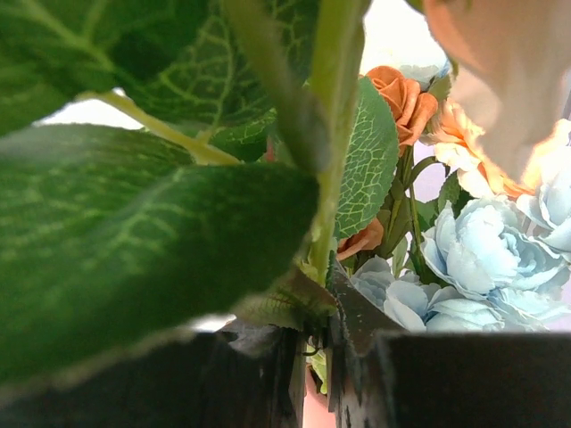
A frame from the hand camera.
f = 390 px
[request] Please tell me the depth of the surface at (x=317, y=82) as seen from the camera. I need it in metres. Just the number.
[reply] 0.067
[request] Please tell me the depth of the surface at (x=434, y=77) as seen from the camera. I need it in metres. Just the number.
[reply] 0.184
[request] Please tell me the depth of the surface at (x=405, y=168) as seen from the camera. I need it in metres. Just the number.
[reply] 0.190
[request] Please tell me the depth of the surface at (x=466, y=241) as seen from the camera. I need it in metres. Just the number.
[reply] 0.151
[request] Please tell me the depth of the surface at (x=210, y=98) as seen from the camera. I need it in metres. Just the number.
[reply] 0.064
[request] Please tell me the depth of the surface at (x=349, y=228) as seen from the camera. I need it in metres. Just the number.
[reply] 0.120
